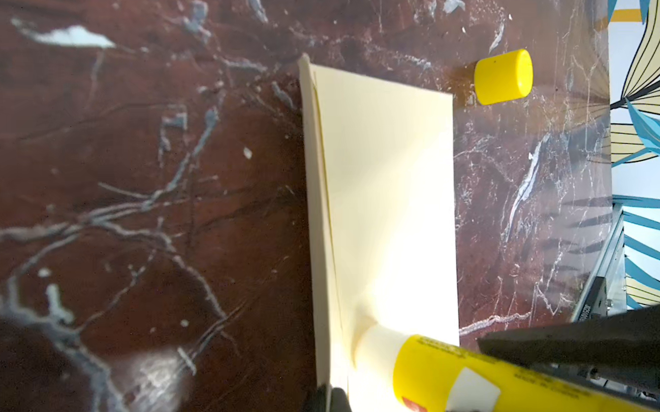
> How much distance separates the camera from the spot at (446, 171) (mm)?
185 mm.
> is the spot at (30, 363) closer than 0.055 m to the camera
No.
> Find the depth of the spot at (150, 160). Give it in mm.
86 mm.
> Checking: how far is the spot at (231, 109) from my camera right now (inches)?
4.0 in.
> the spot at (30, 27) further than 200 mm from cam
No.
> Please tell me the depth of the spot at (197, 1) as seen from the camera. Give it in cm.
9.4 cm.
